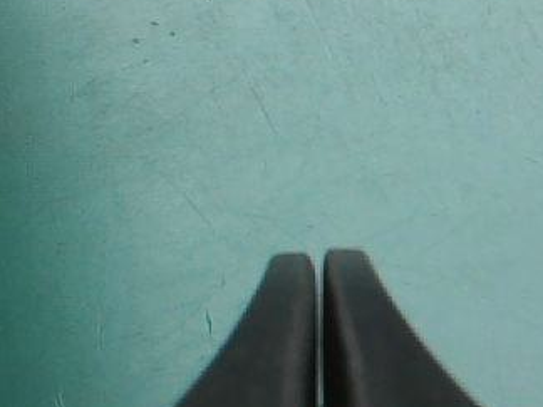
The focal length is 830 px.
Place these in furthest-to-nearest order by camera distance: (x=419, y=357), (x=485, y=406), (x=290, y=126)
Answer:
(x=290, y=126)
(x=485, y=406)
(x=419, y=357)

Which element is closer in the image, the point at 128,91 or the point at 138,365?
the point at 138,365

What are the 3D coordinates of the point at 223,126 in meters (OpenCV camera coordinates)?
(-0.020, -0.033, 0.353)

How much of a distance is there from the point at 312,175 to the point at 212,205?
0.141ft

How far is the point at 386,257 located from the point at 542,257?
0.06m

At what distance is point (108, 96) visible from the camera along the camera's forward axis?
35.9 cm

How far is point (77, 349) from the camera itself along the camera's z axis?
0.991 ft

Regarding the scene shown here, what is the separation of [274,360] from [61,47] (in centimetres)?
31.1

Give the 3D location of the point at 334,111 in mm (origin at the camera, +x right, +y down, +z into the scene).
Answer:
(27, -40, 359)

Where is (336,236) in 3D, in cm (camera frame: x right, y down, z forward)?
(2.5, 1.3, 32.7)

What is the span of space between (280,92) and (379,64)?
0.161 feet

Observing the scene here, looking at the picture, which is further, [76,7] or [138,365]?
[76,7]

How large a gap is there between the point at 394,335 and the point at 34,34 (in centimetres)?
32.0

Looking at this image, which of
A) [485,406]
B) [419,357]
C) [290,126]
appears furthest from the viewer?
[290,126]

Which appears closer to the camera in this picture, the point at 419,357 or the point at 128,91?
the point at 419,357

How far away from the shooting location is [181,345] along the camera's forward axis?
303 mm

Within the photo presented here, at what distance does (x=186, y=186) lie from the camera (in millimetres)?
337

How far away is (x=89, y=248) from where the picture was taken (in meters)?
0.32

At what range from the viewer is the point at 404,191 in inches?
13.36

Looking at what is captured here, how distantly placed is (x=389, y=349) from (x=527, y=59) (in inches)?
12.56

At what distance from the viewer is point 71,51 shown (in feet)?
1.22

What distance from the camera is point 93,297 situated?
0.31 m

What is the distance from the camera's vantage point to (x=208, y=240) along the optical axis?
32.5 cm
